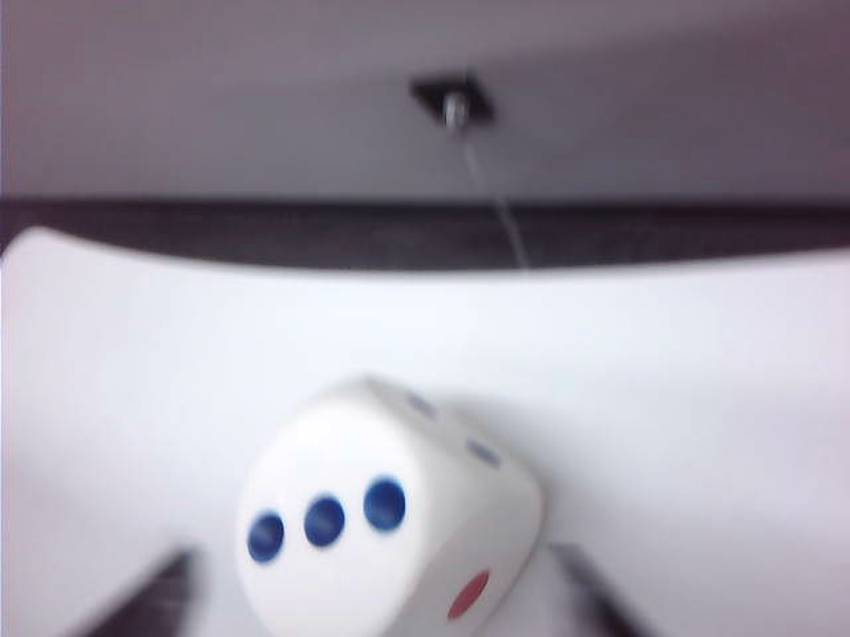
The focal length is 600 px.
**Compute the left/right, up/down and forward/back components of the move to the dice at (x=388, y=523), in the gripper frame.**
0.2 in left, 2.8 in down, 2.5 in forward

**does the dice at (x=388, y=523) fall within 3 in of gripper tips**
No

